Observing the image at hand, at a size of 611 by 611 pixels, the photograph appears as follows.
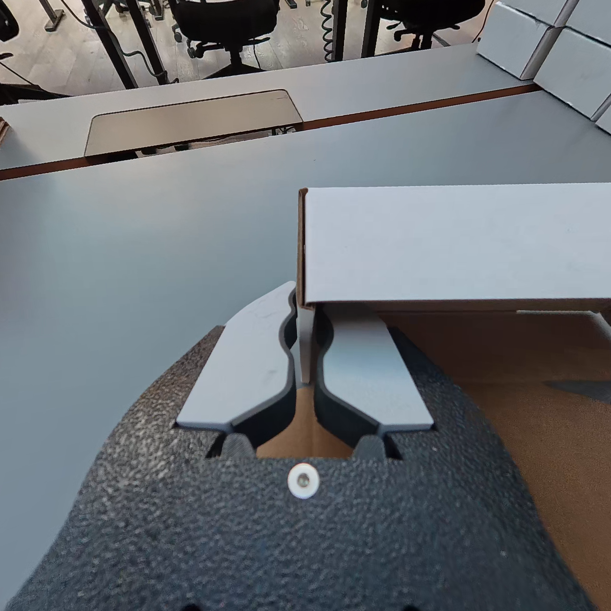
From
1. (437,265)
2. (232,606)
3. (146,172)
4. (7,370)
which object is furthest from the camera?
(146,172)

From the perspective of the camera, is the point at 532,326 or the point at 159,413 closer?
the point at 159,413

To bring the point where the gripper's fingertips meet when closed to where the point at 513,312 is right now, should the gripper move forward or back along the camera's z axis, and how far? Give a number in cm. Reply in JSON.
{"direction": "forward", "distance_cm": 4.2}

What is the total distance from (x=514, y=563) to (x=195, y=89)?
0.510m

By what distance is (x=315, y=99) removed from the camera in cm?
34.6

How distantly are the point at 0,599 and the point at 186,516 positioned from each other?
17.0cm

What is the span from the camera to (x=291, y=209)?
0.796 feet

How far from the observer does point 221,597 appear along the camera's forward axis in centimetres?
3.7

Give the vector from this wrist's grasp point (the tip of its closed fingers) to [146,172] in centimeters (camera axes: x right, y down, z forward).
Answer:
(-16.8, -13.0, 12.8)

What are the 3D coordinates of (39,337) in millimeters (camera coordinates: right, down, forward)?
(-187, 22, 180)

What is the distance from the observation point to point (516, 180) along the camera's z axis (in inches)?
10.22

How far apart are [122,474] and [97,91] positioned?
288.2cm

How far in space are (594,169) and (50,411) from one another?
51.2 cm

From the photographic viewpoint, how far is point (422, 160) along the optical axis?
0.278 meters

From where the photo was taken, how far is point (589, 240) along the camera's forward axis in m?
0.085

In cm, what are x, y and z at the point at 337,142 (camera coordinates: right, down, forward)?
(3.7, -18.9, 29.6)

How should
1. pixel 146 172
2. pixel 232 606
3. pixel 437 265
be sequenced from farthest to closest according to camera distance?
1. pixel 146 172
2. pixel 437 265
3. pixel 232 606

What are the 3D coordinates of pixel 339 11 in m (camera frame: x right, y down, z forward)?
(0.184, -1.583, 1.380)

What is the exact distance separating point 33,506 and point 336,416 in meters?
0.180

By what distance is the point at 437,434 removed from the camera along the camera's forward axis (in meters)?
0.061

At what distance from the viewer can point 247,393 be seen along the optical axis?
0.230 ft

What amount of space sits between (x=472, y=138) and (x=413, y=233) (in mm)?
314

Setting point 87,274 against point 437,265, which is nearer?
point 437,265

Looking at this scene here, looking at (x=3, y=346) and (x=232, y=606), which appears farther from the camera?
(x=3, y=346)

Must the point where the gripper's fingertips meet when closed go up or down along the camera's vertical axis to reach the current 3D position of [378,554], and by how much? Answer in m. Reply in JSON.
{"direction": "down", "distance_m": 0.050}

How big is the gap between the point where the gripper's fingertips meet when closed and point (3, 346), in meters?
0.215

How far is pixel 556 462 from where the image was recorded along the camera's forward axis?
14.1 centimetres
